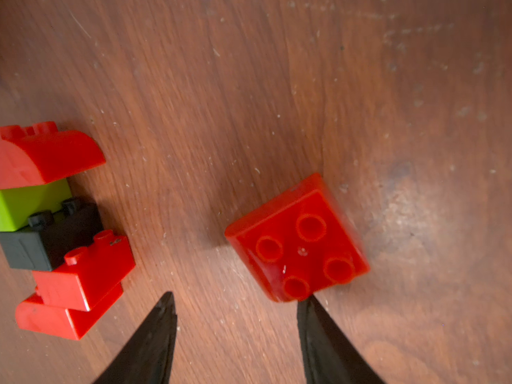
Does the assembly at pixel 45,228 appear on the left or right relative to the tool tip? -> left
Quick check: fingertips to the assembly at pixel 45,228, along the approach axis, how far? Measure in cm. No need to be exact. Digits only. -> 2
Say the move that gets the fingers lined up with the loose red four-stud brick at pixel 295,253. Measure in cm. No need to be exact. -> 2 to the right / 3 up
How far do you have to raise or lower the gripper, in its own frame, to point straight at the assembly at pixel 45,228? Measure in cm. No need to be exact. -> 2 up
